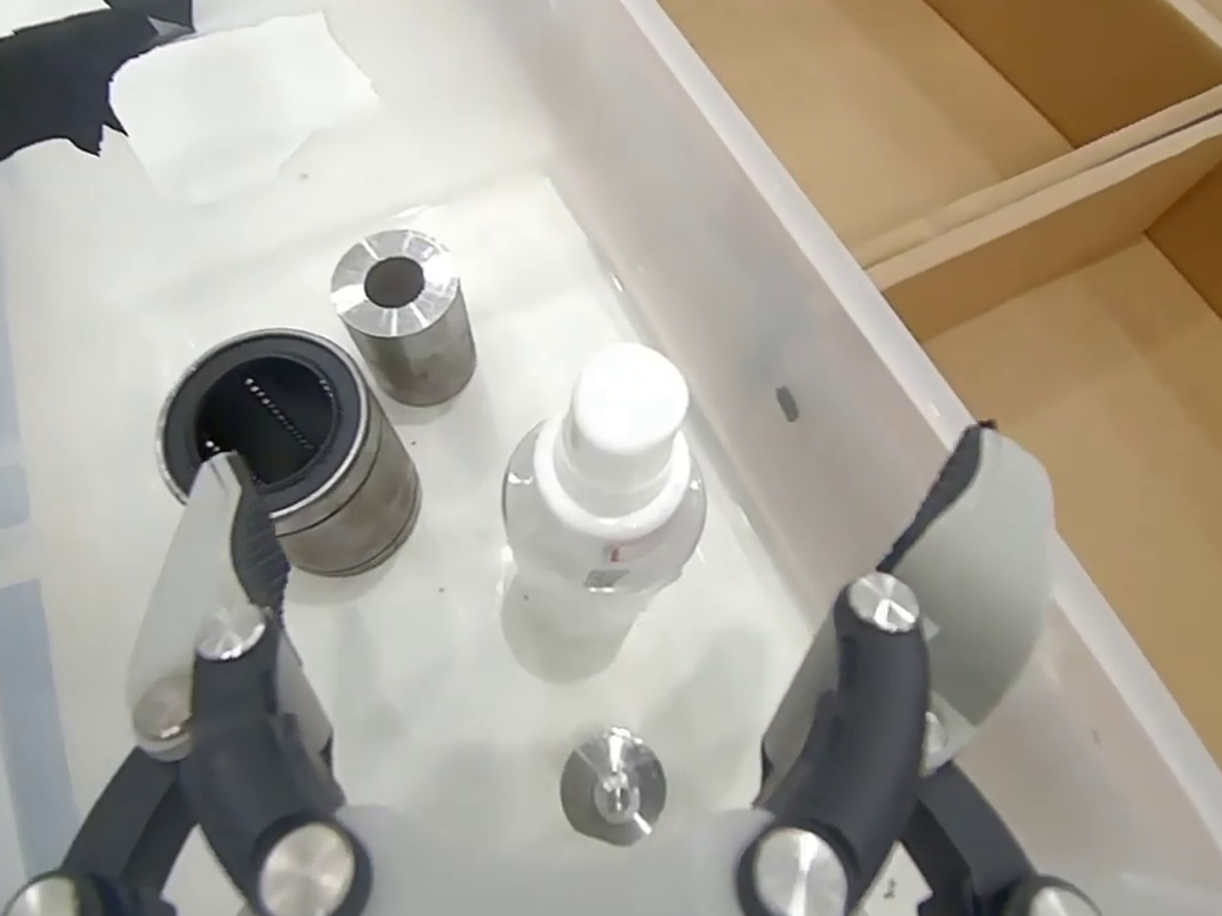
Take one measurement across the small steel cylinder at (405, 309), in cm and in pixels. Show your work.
Actual size ≈ 5.8 cm
Opposite edges: (369, 235), (450, 398)
Size in pixels = √((450 - 369)² + (398 - 235)²) = 182 px
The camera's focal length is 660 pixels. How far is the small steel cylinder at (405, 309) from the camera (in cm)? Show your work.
Depth = focal length · actual size / size in pixels = 660 · 5.8 / 182 = 21.0 cm
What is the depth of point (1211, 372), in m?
0.241
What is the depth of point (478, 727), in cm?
19.5
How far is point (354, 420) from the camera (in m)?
0.156
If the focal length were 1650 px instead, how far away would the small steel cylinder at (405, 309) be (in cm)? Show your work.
Depth = focal length · actual size / size in pixels = 1650 · 5.8 / 182 = 52.6 cm
